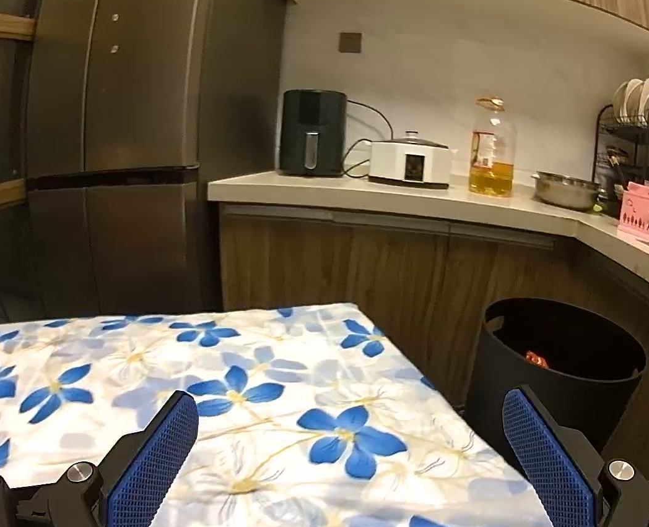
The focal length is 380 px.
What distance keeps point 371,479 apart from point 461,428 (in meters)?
0.129

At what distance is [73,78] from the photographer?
0.824 metres

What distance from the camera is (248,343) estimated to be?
1.592ft

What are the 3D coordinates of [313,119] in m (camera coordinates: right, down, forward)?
(-0.043, -0.477, 1.189)

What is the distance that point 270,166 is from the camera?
1.426 meters

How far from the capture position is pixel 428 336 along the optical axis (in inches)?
38.84

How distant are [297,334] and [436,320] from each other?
21.77 inches

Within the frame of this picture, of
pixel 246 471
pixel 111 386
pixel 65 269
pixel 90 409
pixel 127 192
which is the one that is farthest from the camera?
pixel 65 269

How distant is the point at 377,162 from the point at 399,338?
0.546m

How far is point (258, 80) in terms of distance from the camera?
1.183 metres

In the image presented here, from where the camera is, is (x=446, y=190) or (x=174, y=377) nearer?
(x=174, y=377)

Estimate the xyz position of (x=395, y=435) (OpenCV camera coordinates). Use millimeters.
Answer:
(65, 162, 324)

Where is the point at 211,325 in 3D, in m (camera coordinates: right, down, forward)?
(-0.167, 0.088, 0.532)

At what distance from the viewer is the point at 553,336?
475mm

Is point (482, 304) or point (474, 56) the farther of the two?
point (474, 56)

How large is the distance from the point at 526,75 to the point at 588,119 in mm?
318

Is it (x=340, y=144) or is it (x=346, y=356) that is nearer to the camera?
(x=346, y=356)

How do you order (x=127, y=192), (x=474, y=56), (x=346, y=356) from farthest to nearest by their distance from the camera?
(x=474, y=56) > (x=127, y=192) > (x=346, y=356)

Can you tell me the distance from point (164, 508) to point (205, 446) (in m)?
0.075

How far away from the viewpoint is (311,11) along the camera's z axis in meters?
1.288

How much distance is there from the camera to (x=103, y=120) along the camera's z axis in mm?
840

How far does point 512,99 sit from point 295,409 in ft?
4.624

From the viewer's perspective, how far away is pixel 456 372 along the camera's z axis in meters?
1.009
